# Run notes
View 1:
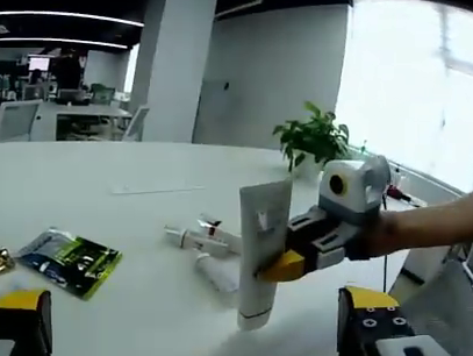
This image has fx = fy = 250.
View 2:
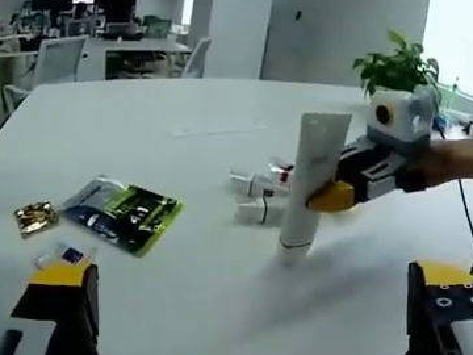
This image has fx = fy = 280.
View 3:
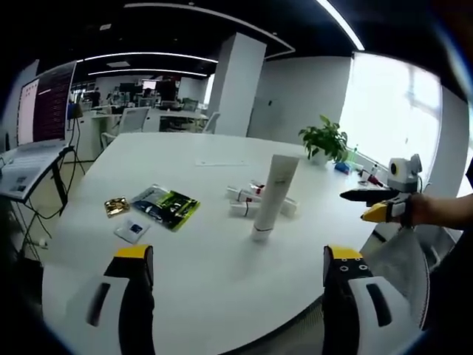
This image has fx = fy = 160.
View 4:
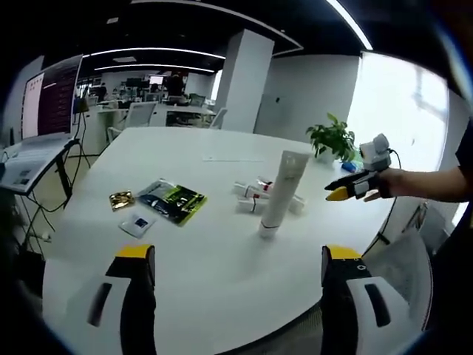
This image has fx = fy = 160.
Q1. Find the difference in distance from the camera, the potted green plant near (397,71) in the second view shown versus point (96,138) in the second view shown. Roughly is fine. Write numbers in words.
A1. thirty-two centimetres

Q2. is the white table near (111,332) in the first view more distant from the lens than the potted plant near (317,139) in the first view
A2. no

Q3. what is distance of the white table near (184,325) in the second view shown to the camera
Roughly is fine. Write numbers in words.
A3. twenty-four centimetres

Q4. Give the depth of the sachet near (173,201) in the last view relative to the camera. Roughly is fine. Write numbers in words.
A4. thirty-five centimetres

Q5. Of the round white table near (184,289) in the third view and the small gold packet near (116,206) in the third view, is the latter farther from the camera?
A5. yes

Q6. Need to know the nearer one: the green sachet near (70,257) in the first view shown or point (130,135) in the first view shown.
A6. the green sachet near (70,257) in the first view shown

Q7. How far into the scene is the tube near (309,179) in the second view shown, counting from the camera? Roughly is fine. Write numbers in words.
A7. twenty-seven centimetres

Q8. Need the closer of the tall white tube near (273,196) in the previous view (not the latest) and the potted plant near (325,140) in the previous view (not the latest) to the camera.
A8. the tall white tube

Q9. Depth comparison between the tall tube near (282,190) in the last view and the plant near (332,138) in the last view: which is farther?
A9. the plant

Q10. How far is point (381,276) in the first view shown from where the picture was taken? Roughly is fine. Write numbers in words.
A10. forty-seven centimetres

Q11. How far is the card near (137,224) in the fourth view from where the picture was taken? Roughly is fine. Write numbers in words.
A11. twenty-six centimetres

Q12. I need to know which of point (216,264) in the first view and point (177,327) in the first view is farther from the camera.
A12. point (216,264) in the first view

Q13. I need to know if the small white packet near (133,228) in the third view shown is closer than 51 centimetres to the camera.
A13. yes

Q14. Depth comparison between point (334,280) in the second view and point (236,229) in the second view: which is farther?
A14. point (236,229) in the second view

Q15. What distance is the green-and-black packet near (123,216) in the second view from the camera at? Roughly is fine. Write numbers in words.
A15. thirty-six centimetres

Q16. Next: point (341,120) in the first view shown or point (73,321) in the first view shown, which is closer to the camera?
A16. point (73,321) in the first view shown

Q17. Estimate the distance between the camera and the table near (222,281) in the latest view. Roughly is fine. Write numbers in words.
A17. twenty-one centimetres

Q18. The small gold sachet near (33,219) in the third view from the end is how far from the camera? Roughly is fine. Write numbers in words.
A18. thirty-one centimetres

